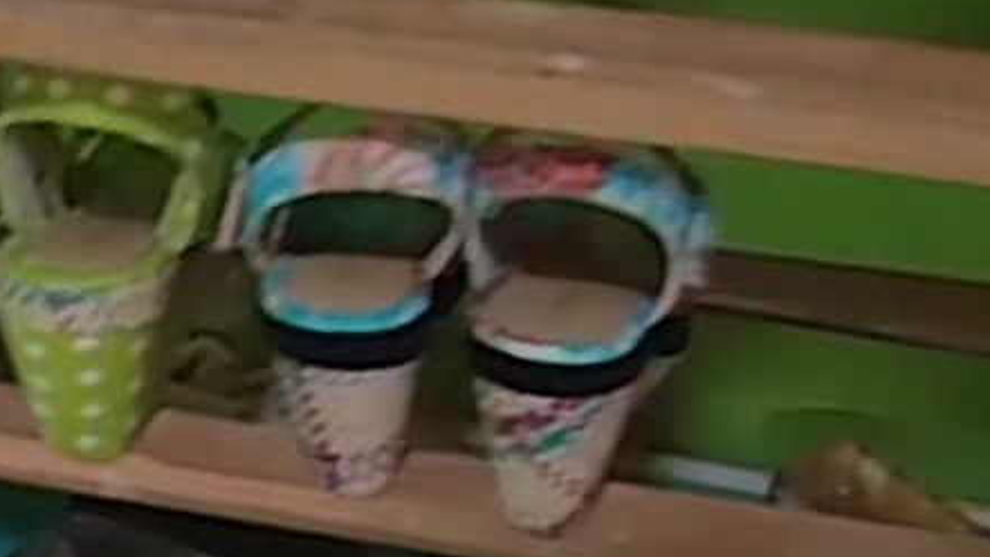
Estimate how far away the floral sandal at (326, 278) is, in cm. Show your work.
Edge pixels: (382, 114), (338, 495)
True size ≈ 13.4 cm
Size in pixels = sqrt((382 - 338)^2 + (495 - 114)^2) = 384 px
Focal length ≈ 1700 px
Depth = focal length * true size / size in pixels = 1700 * 13.4 / 384 = 59.3 cm
